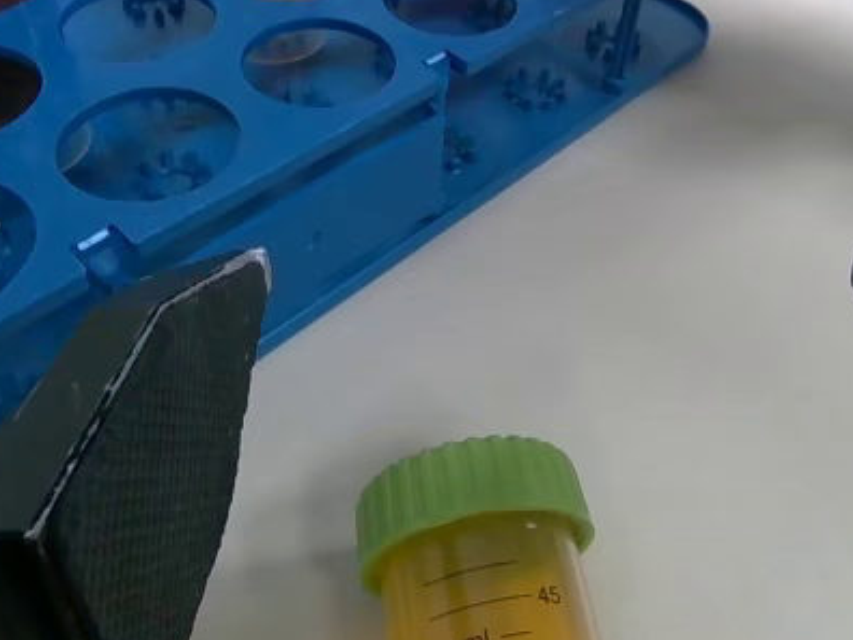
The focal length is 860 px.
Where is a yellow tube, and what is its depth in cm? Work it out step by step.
Position in the image: (485, 597)
Opposite edges: (377, 596), (583, 572)
Apparent size = sqrt((583 - 377)**2 + (596 - 572)**2) = 207 px
Actual size ~ 3.1 cm
Distance from the camera = focal length * actual size / apparent size = 860 * 3.1 / 207 = 12.9 cm
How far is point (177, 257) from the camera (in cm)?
14.0
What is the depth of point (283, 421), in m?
0.158
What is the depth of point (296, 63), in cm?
18.5
